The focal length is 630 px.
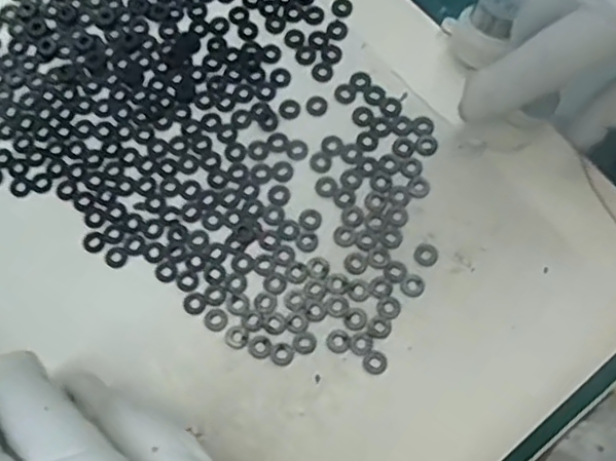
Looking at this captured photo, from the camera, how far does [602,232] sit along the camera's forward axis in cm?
30.3

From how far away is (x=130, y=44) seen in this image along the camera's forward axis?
332 millimetres

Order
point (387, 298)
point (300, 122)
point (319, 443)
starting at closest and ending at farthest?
point (319, 443), point (387, 298), point (300, 122)

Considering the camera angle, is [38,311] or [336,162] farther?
[336,162]

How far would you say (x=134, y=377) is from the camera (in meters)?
0.27

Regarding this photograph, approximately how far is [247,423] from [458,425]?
92 mm

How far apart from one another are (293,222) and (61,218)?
0.11m

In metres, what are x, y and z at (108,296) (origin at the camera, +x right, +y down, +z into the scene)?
(-0.093, 0.031, 0.285)

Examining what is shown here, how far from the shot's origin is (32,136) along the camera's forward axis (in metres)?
0.31

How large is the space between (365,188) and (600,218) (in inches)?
4.29

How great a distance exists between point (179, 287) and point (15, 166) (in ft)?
0.34

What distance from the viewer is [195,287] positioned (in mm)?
288

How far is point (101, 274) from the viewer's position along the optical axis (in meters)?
0.29

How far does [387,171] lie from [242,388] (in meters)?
0.12

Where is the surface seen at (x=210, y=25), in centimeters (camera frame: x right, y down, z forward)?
(-5.1, -10.3, 33.7)

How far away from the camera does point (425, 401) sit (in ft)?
0.89

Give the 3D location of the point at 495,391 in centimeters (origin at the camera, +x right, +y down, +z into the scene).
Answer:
(8.2, 7.2, 27.6)

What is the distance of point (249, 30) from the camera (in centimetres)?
33.7

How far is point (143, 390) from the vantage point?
10.57 inches

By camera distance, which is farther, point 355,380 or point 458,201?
point 458,201

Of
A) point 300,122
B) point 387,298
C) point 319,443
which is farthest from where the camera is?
point 300,122
